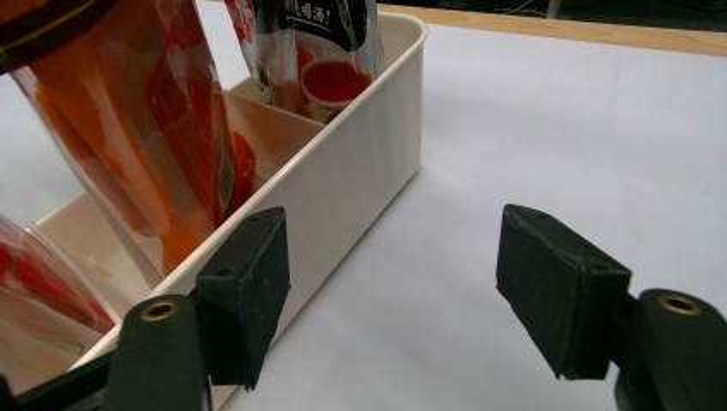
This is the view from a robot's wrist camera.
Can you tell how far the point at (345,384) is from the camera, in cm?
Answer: Around 17.0 centimetres
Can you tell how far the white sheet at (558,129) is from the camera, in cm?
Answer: Around 25.4 centimetres
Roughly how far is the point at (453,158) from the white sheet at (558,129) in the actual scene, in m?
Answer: Around 0.075 metres
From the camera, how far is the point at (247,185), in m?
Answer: Around 0.262 metres
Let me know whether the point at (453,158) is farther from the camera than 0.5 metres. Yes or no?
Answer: No
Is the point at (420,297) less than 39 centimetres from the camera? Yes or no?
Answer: Yes
